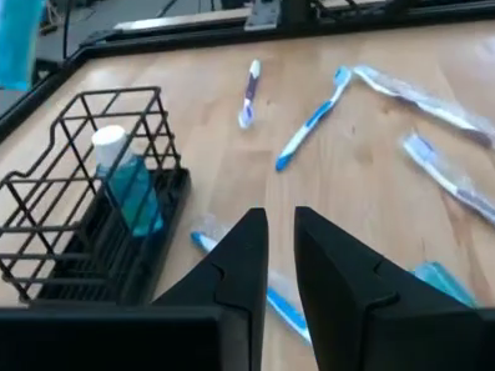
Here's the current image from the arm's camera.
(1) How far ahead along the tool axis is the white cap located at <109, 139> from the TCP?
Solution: The fingertips would come level with the white cap located at <109, 139> after a forward move of 15.4 centimeters.
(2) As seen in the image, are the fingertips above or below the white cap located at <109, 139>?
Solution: In the image, the fingertips are below the white cap located at <109, 139>.
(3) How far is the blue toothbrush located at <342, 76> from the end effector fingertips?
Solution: The separation between the fingertips and the blue toothbrush located at <342, 76> measures 40.0 centimeters.
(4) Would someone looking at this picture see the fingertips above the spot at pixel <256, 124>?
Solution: No.
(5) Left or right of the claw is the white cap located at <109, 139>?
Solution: To grasp the white cap located at <109, 139>, the jaws have to slide left.
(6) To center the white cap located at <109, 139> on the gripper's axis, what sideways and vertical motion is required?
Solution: The sideways and vertical offset from the gripper's axis to the white cap located at <109, 139> is 9.6 centimeters left and 2.8 centimeters down.
